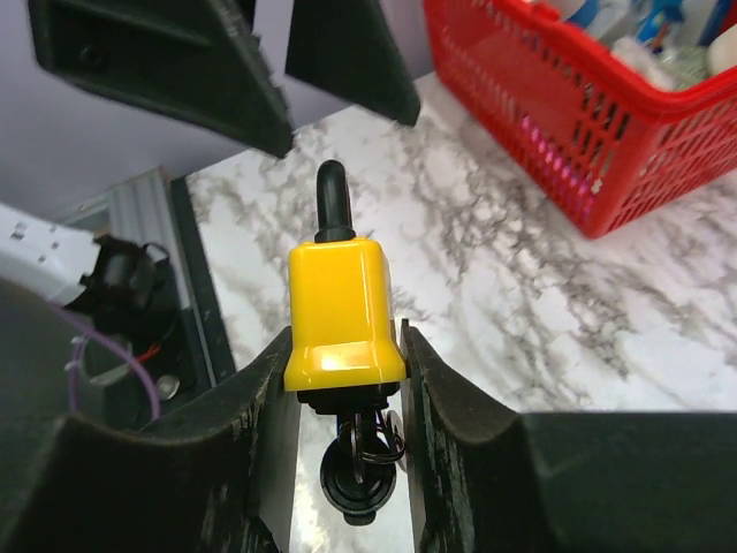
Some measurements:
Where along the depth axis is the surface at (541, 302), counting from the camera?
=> 51.6 cm
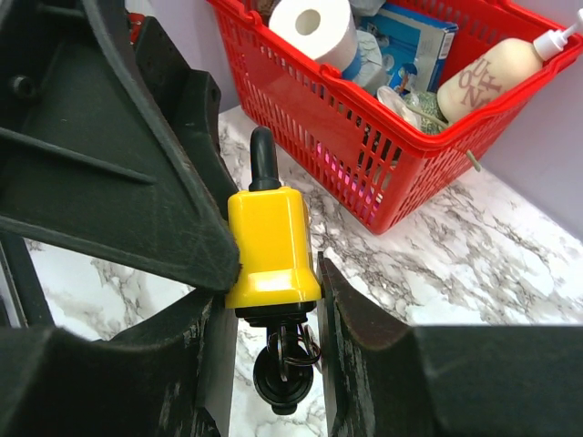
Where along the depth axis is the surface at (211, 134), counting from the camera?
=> 18.1 cm
